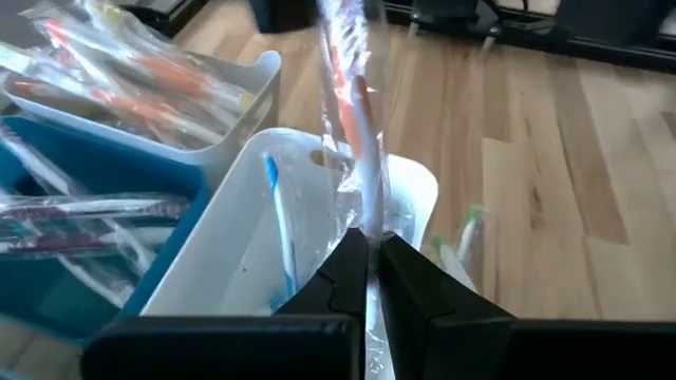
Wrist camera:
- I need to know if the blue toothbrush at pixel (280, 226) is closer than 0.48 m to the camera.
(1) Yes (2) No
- 1
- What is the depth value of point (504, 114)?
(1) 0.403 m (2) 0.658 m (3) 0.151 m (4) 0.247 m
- 1
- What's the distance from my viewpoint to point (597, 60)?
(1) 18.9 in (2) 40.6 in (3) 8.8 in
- 1
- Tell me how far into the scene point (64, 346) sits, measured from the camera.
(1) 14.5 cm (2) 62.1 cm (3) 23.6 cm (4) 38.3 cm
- 3
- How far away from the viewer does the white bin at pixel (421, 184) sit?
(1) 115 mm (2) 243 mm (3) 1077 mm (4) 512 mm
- 2
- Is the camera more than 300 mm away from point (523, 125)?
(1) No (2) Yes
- 2
